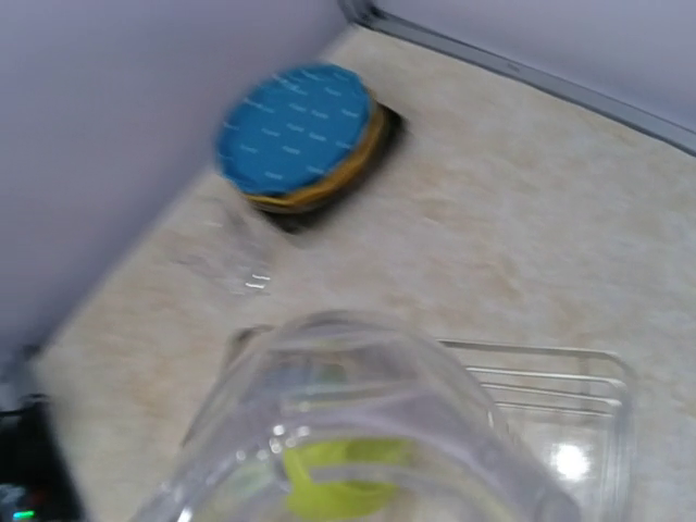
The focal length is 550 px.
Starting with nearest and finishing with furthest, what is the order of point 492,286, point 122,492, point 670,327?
point 670,327, point 492,286, point 122,492

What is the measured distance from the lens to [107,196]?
74.7 cm

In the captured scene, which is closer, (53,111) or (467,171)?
(467,171)

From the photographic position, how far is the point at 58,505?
0.57 m

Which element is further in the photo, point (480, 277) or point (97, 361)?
point (97, 361)

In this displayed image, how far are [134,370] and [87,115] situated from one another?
1.094 feet

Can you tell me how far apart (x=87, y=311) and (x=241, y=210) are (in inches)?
10.64

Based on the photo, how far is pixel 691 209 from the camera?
17.83 inches

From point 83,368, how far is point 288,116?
0.42 meters

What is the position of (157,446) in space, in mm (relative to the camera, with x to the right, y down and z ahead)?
(-203, 203, 573)

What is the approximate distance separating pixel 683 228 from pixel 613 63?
0.19 metres

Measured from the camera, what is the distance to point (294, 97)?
67.3 centimetres

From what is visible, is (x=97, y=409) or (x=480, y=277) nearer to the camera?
(x=480, y=277)

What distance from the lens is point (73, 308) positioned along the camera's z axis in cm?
79.7

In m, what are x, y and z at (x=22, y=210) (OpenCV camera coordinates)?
(-0.428, -0.068, 0.678)

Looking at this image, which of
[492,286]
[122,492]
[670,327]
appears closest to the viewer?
[670,327]

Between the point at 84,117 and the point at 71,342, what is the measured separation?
1.005 feet

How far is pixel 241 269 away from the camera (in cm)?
64.9

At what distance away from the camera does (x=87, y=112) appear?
2.206 ft

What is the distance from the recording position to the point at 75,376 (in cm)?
68.5

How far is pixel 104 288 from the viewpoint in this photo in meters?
0.75

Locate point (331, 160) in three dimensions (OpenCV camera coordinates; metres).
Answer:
(-0.013, -0.109, 0.598)
